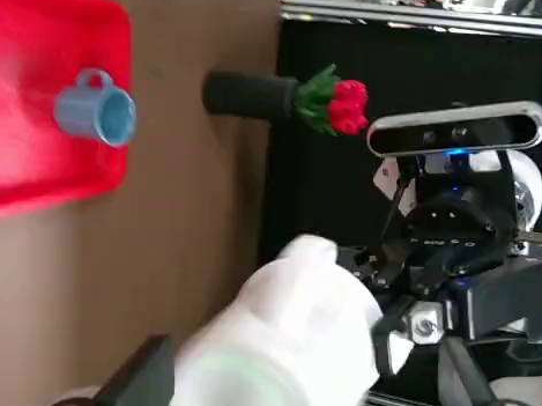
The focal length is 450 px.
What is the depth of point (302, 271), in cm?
21.3
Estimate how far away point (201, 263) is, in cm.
106.2
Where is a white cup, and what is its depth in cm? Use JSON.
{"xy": [280, 370], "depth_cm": 17.9}
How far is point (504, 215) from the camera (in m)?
0.293
